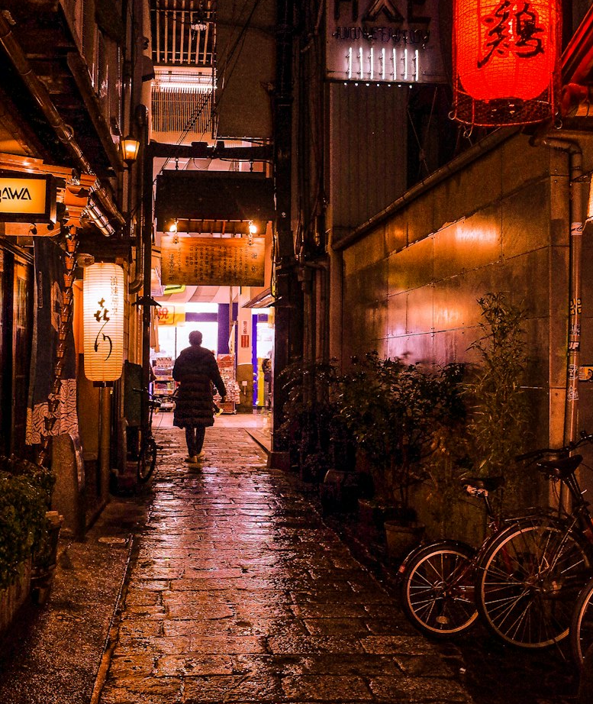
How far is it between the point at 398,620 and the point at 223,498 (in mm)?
7363

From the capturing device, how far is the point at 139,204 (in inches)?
715

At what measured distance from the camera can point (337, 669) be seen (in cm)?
645

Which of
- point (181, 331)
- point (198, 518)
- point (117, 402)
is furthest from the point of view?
point (181, 331)

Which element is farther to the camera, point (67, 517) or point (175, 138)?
point (175, 138)

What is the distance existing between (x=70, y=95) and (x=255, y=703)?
6.52 m

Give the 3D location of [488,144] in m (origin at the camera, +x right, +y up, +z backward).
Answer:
(2.08, 2.25, -8.38)

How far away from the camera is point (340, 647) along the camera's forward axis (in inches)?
275

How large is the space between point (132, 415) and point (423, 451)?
8.15 meters

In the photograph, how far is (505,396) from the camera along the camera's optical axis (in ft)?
24.6

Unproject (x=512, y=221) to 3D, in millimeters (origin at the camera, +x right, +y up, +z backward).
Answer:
(2265, 1366, -8104)

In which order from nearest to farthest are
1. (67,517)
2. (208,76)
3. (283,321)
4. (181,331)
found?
(67,517) < (283,321) < (208,76) < (181,331)

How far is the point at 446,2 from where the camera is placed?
36.3 ft

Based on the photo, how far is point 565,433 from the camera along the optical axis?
724 centimetres

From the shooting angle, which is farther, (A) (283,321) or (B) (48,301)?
(A) (283,321)

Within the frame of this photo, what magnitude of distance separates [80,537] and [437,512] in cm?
507

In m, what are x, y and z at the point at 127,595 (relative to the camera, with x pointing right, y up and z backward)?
(-1.93, -2.77, -8.42)

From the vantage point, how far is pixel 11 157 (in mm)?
8089

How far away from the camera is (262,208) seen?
20673mm

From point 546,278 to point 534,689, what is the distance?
3.67m

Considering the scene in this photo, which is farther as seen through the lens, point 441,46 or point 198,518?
point 198,518

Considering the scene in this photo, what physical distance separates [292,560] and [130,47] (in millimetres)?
12040

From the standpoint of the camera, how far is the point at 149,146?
20082 mm
